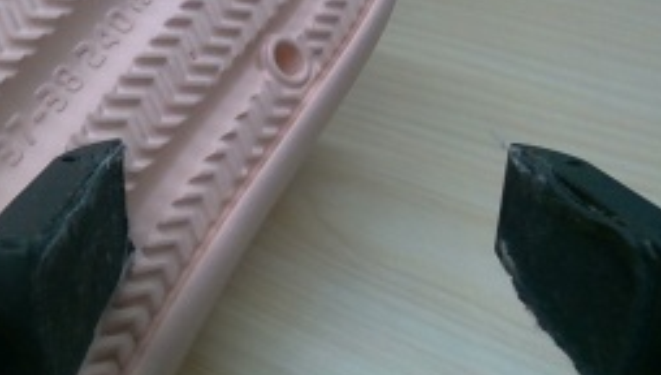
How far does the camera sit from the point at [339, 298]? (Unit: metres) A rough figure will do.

~0.16m

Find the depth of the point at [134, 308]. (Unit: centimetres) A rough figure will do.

~9cm

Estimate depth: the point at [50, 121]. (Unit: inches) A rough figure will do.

~4in

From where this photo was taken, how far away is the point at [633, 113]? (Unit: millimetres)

~244mm

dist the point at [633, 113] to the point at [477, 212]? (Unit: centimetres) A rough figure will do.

~10cm

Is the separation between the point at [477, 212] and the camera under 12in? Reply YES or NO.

YES

